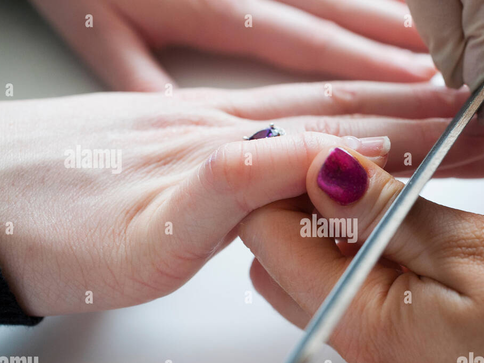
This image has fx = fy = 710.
<question>What is the distance between the camera and the ring with purple gem at pixel (266, 133)? Say it as you would aloud.</question>
<answer>twenty-four centimetres</answer>
<question>Give me the depth of the metal nail file at pixel (384, 233). Say it as you would aloud.</question>
<answer>eighteen centimetres</answer>
<question>please estimate depth for pixel (28, 338)
Say it as you would aloud.</question>
<answer>twenty-four centimetres</answer>
<question>How far does the camera sit from pixel (365, 6)? Say it as you would aloud.</question>
<answer>thirty-five centimetres</answer>
<question>Distance to pixel (282, 72) exceeds distance to pixel (458, 34) by how much? Say it as you would aloud.</question>
<answer>eight centimetres</answer>
